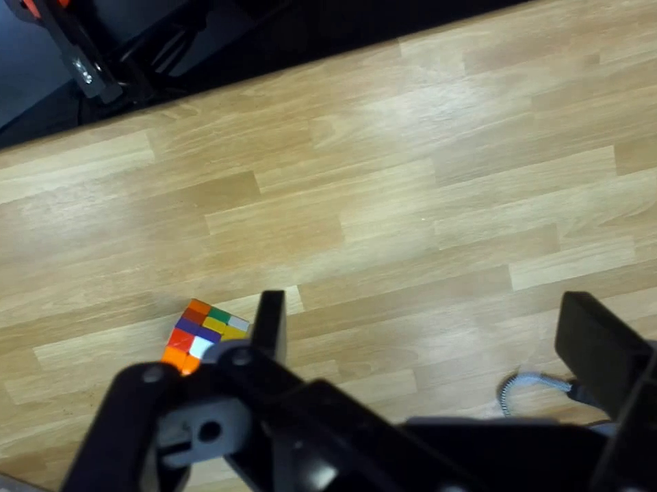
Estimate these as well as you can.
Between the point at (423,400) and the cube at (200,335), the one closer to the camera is the cube at (200,335).
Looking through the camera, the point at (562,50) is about 386 mm away.
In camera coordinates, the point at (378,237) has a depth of 433 mm.
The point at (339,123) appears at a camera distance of 404 mm.
